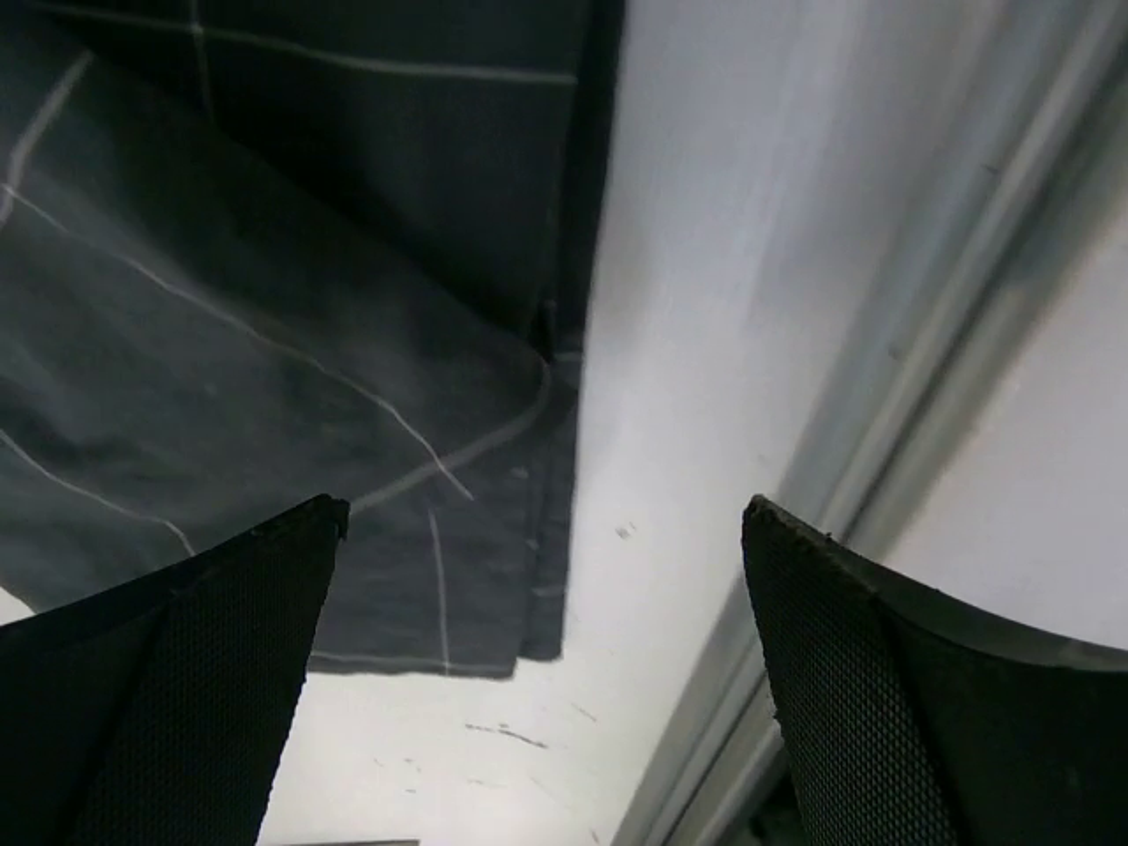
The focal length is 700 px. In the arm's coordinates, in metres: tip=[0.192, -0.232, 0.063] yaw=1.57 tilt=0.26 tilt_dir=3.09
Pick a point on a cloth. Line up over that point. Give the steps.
Cloth: at (230, 348)
Going straight down, the gripper lands at: (540, 402)
Gap right in the image ≈ -0.071 m
Gap up in the image ≈ 0.023 m
Image right, in the arm's axes = (cos(yaw), sin(yaw)) = (cos(1.57), sin(1.57)) = (0.001, 1.000)
Image up, in the arm's axes = (-sin(yaw), cos(yaw)) = (-1.000, 0.001)
Move = gap right · image right + gap up · image up = -0.071 · (0.001, 1.000) + 0.023 · (-1.000, 0.001) = (-0.023, -0.071) m
Target = tip + move = (0.192, -0.232) + (-0.023, -0.071) = (0.169, -0.303) m
Length of the move = √((-0.023)² + (-0.071)²) = 0.075 m
Lined up before the move (within 0.02 m)? 0.075 ≥ 0.02, so no
